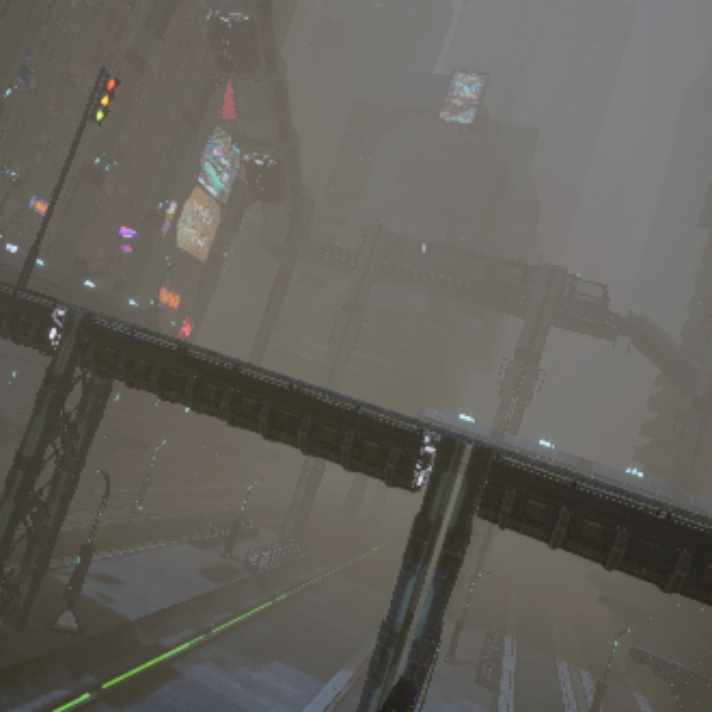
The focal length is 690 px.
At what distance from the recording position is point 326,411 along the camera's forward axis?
20.2m

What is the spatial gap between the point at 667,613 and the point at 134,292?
45.6 m

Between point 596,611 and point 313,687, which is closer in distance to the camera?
point 313,687

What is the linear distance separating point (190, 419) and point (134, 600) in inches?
1229

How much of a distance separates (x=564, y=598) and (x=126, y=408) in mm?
56603

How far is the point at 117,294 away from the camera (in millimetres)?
52541

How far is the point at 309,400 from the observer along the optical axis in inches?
801

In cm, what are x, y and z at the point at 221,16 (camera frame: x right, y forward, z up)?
(-1052, 5018, 2609)

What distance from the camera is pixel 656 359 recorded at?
219ft

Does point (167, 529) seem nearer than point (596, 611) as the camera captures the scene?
Yes

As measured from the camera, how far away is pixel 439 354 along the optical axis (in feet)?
268

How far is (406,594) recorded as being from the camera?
19619 mm

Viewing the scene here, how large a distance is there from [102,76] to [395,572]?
53.7m

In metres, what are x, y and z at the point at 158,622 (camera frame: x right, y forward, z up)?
(-9.49, 32.19, -12.41)

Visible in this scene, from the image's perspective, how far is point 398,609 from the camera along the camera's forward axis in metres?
19.6

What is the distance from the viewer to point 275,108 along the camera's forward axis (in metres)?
57.5

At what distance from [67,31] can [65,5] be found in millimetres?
1809

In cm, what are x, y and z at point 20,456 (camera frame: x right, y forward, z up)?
(-1182, 2285, -348)

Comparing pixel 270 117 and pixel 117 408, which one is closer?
pixel 117 408

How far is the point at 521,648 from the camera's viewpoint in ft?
174

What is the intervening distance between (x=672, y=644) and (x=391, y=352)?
40.4 m

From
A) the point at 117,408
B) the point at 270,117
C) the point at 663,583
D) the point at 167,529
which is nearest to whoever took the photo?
the point at 663,583

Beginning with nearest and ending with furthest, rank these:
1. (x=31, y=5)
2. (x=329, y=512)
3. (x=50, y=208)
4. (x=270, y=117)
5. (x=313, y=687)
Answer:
(x=50, y=208) → (x=313, y=687) → (x=31, y=5) → (x=270, y=117) → (x=329, y=512)
